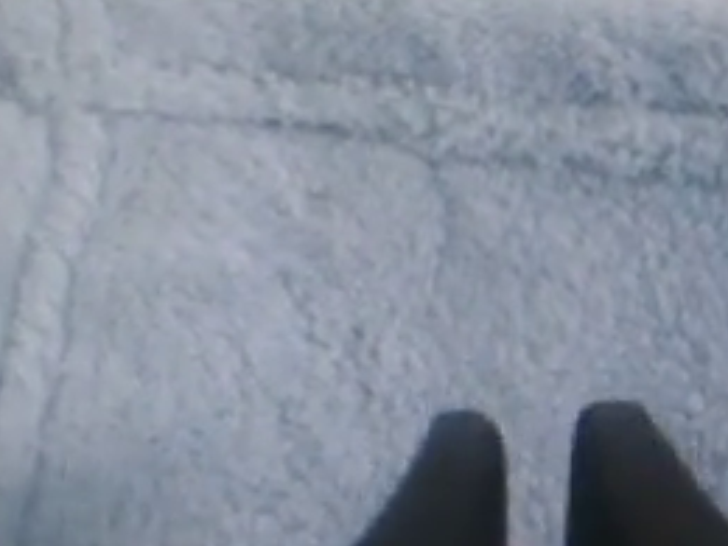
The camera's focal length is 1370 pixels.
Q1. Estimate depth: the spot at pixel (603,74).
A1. approximately 162 millimetres

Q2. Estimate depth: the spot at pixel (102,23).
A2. approximately 182 millimetres

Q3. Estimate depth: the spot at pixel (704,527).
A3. approximately 92 millimetres

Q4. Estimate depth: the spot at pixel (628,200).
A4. approximately 160 millimetres

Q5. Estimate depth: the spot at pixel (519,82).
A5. approximately 165 millimetres

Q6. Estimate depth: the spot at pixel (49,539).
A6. approximately 171 millimetres

